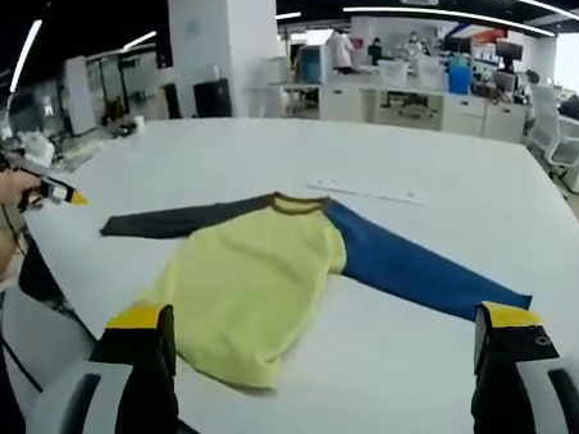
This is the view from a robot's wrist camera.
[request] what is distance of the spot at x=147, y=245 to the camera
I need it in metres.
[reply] It's about 0.540 m away.
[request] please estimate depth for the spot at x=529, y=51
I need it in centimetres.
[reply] Its depth is about 406.2 cm.
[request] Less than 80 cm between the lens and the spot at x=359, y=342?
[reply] Yes.
